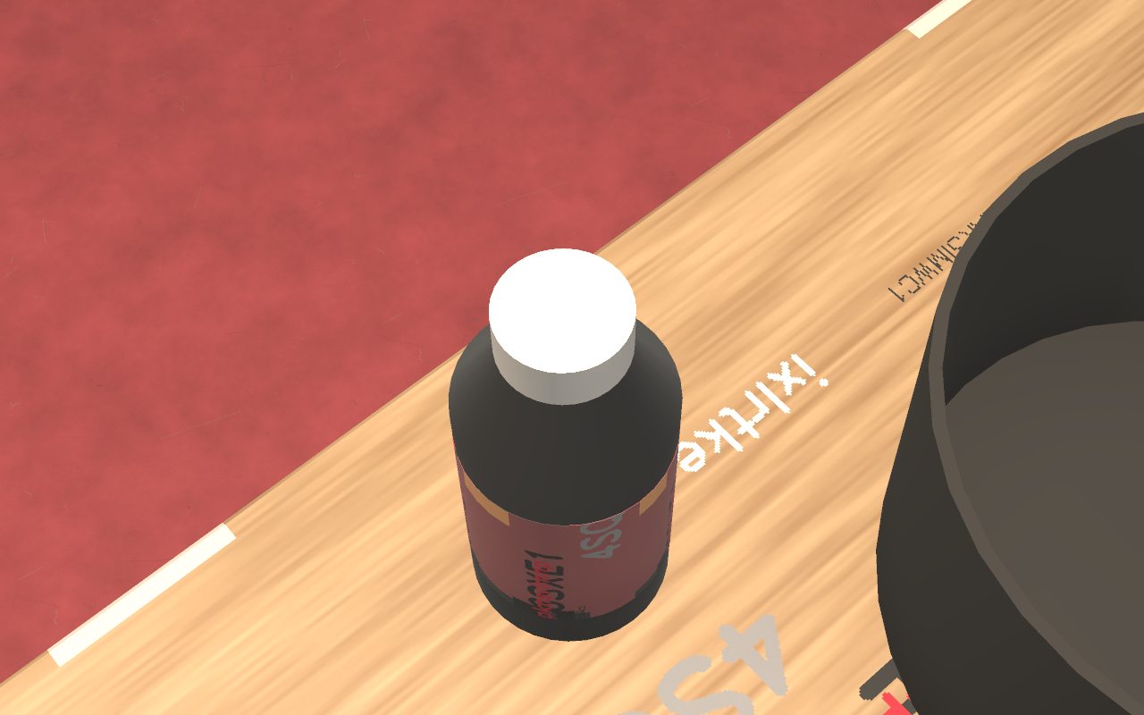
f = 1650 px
Checking pixel (277, 99) against the bottle located at (567, 448), the farther from the camera turns out to be pixel (277, 99).
The vector from pixel (189, 503) to the bottle located at (567, 448) has a length of 38.8 inches.
The scene depth at pixel (1107, 143) is 15.3 inches.
The 3D distance between pixel (195, 375) and pixel (277, 99) comes to 11.4 inches.
The camera is separated from pixel (195, 375) by 52.7 inches.
The distance between the lens and pixel (1048, 409) is 17.8 inches.
Of pixel (189, 503) and pixel (988, 582), the one sitting further away is pixel (189, 503).
The 3D distance between pixel (1107, 143) and pixel (1048, 409) comes to 3.6 inches.
